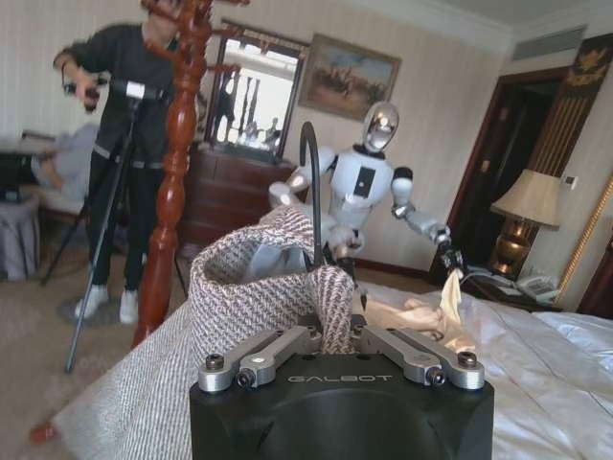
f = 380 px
Seen from the camera, the spot at <51, 356> lies at a depth of 1.70 m.
The camera sees the spot at <79, 263> at a depth of 2.56 m.
Relative to the spot at <49, 309>, the spot at <293, 23> is further back by 1.15 m.
From the look of it, the spot at <137, 140> is 1.82 m from the camera.
